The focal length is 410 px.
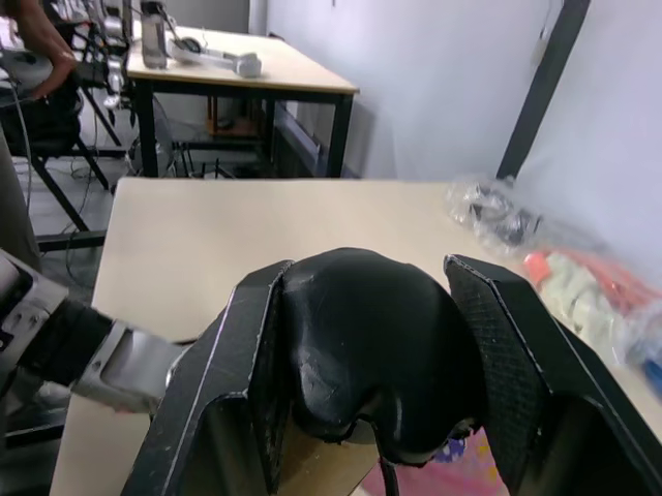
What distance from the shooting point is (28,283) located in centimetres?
29.5

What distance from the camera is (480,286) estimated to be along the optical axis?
76mm

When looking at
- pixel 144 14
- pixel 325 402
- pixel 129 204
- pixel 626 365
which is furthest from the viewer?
pixel 144 14

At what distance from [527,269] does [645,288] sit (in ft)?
0.529

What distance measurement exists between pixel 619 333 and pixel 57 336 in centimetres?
61.4

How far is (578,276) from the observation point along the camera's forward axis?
1.948 feet

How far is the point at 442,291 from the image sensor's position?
3.37 inches

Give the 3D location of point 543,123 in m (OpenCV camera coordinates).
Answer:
(0.503, -0.290, 0.935)

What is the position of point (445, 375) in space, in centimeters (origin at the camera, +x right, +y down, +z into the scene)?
(2.0, 2.2, 6.9)

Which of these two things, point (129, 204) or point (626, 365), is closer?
point (626, 365)

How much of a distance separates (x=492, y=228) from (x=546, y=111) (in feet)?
1.281

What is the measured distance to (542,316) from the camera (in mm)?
66

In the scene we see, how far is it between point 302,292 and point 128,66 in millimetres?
1540

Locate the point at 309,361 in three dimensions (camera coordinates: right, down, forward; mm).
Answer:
(-3, 19, 69)

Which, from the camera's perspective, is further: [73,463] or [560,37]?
[560,37]

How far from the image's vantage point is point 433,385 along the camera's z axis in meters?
0.068

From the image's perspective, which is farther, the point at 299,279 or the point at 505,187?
the point at 505,187

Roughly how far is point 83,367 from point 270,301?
30.1cm

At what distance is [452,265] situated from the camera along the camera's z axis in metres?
0.093

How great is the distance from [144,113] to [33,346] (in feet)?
4.267

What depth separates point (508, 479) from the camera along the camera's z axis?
6.4cm

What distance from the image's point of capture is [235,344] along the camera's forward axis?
0.063 meters

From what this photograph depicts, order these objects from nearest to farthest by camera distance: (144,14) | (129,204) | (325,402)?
1. (325,402)
2. (129,204)
3. (144,14)
